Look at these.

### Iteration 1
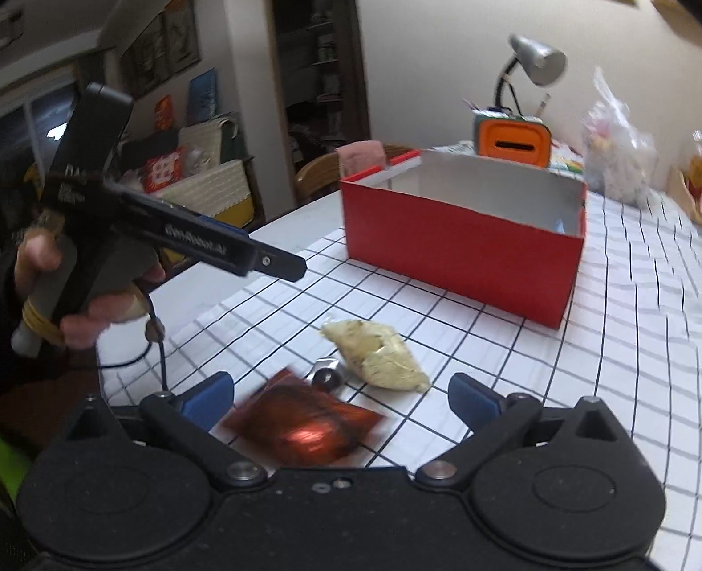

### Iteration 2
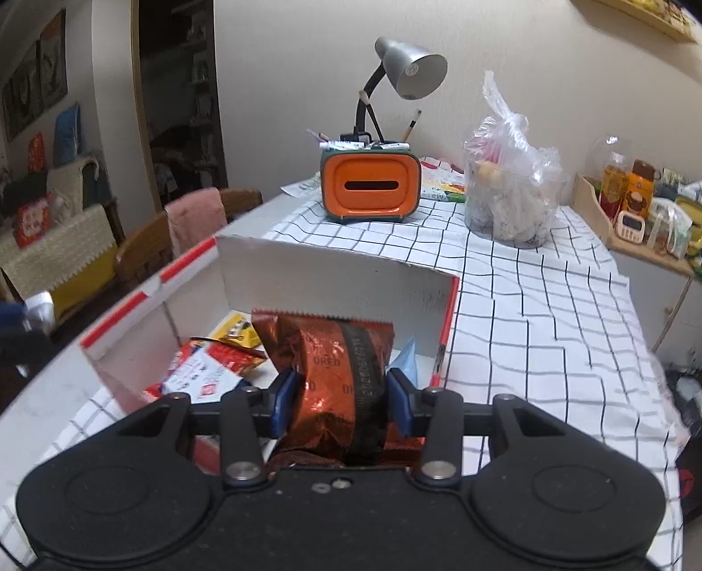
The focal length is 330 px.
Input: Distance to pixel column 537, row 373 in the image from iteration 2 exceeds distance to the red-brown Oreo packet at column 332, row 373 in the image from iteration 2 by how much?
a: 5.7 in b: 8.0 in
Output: b
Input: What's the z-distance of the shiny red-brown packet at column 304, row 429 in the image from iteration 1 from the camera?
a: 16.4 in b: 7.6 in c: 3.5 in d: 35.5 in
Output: b
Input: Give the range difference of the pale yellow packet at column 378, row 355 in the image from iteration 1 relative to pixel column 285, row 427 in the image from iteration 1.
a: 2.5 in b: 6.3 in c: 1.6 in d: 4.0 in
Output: c
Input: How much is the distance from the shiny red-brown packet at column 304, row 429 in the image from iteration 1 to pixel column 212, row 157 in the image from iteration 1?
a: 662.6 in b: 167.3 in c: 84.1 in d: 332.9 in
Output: c
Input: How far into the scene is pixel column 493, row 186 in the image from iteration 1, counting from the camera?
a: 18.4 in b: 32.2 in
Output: a
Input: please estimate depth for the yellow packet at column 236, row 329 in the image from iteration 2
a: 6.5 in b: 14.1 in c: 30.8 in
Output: b
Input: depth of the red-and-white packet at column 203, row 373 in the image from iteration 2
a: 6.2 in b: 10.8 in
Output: b
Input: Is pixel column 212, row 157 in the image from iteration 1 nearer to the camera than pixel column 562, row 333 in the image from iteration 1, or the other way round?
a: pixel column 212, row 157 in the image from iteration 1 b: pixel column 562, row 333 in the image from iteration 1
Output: b
